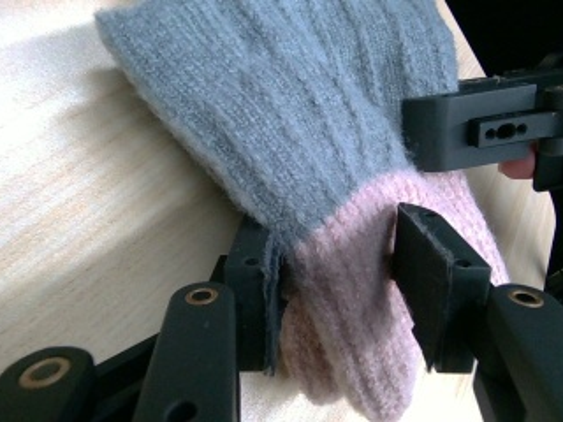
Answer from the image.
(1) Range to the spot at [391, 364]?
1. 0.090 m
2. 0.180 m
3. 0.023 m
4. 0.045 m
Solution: 1
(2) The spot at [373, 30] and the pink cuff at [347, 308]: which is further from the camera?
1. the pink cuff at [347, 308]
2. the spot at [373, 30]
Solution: 2
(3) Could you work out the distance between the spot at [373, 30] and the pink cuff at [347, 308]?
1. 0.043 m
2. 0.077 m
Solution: 2
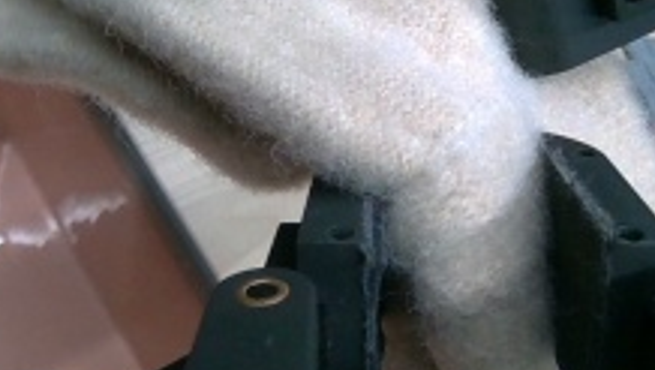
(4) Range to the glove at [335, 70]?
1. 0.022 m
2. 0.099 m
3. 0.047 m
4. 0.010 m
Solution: 2
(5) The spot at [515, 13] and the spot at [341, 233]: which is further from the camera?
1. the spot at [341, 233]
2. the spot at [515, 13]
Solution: 2
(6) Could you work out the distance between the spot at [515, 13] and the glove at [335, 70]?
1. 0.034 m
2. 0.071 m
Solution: 1
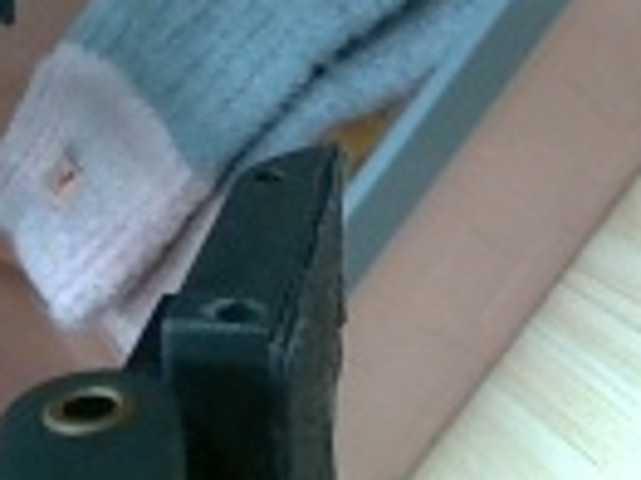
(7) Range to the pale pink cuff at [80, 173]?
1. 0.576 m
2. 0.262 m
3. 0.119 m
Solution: 2
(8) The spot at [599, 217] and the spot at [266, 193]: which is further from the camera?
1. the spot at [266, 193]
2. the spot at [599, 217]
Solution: 2
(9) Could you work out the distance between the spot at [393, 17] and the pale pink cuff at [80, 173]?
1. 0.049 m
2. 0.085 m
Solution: 2
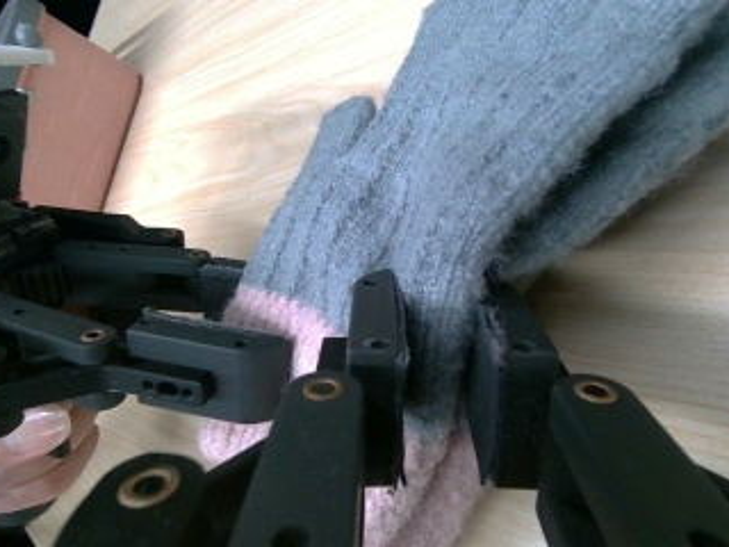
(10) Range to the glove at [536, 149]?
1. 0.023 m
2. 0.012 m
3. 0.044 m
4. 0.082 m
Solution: 4
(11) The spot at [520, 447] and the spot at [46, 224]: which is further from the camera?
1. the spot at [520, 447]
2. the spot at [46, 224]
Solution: 2
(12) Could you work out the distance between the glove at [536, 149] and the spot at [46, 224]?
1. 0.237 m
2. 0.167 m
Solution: 2
